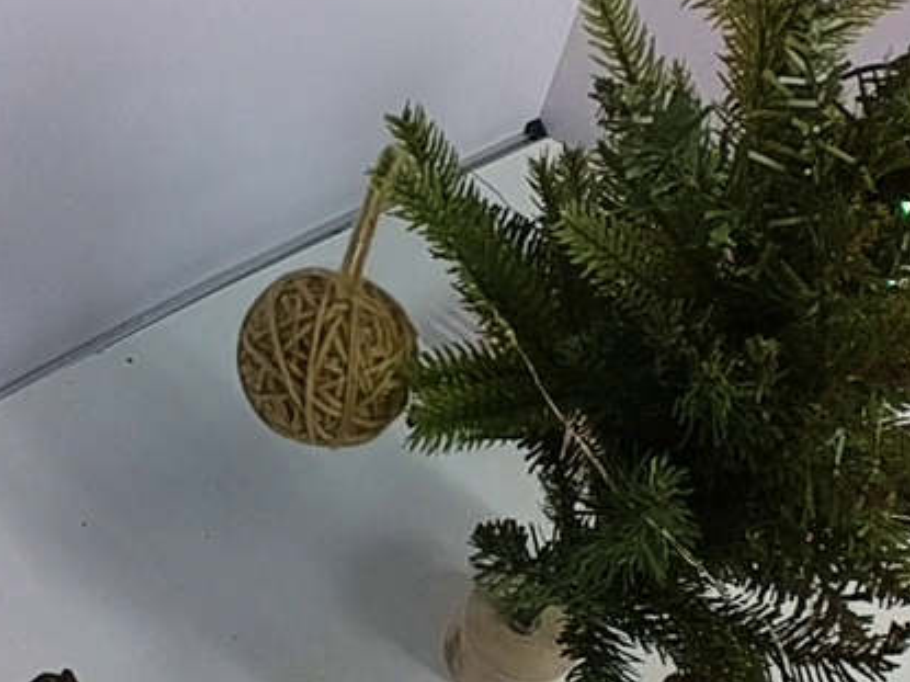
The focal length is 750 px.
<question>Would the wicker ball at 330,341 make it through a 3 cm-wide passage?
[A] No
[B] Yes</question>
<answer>A</answer>
